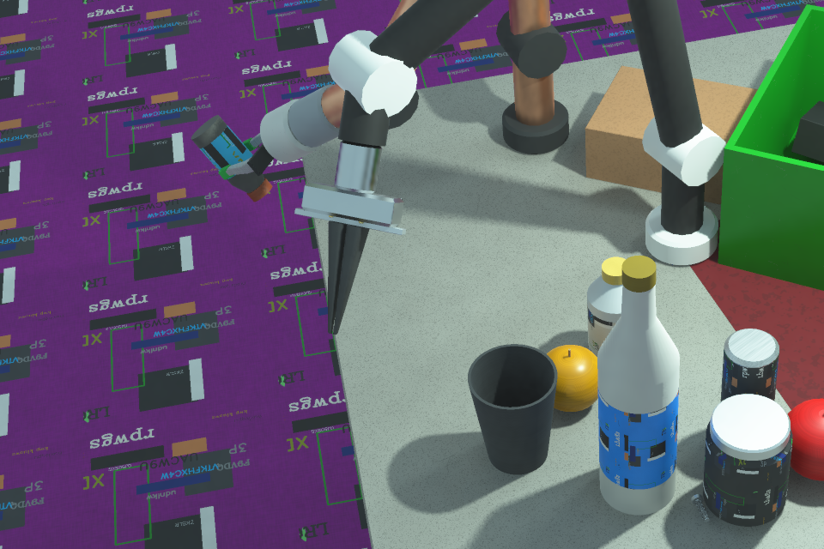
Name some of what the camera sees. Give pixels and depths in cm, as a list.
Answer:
- bottle (231, 154): 182.2 cm

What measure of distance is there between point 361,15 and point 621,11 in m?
0.61

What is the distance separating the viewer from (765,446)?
1.42 m

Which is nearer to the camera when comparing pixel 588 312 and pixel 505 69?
pixel 588 312

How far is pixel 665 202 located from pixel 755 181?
11.7 cm

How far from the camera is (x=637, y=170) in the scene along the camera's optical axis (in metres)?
1.87

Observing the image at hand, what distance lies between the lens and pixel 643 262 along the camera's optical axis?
134.8 centimetres

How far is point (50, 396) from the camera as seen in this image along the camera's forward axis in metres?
2.77

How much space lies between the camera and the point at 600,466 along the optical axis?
1.52 metres

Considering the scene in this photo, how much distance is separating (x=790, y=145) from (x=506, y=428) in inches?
25.17

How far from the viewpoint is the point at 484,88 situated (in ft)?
6.80

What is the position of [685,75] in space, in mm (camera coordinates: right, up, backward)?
(287, 210, -1606)

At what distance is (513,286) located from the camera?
1.78m

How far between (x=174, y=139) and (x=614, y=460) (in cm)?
202.1

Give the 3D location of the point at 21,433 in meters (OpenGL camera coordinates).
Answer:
(-0.692, -0.282, -2.710)

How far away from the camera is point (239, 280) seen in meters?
2.96

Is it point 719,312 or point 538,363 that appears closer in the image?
point 538,363

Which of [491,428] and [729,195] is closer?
[491,428]
